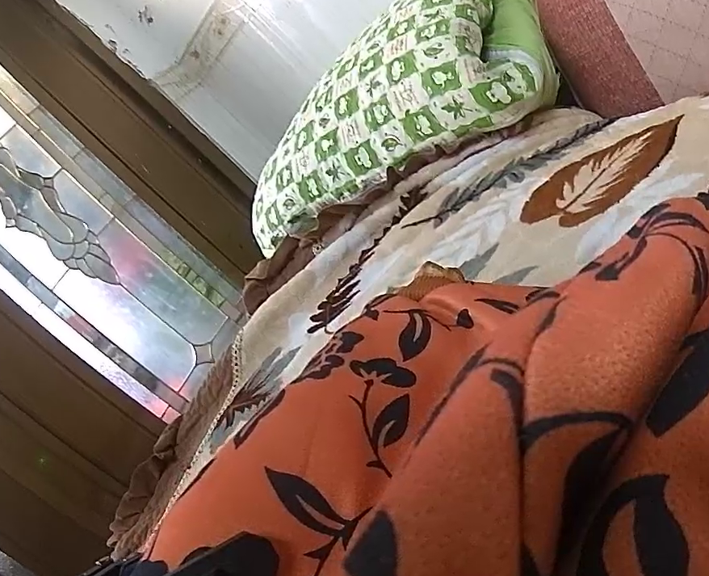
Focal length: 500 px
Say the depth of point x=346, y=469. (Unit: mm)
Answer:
171 millimetres
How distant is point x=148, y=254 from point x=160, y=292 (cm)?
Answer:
9.1 centimetres
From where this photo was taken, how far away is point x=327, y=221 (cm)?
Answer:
60.0 centimetres
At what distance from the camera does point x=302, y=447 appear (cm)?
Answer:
17.8 centimetres
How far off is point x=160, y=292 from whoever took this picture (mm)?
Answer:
1068 millimetres
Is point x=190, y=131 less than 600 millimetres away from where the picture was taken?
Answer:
no
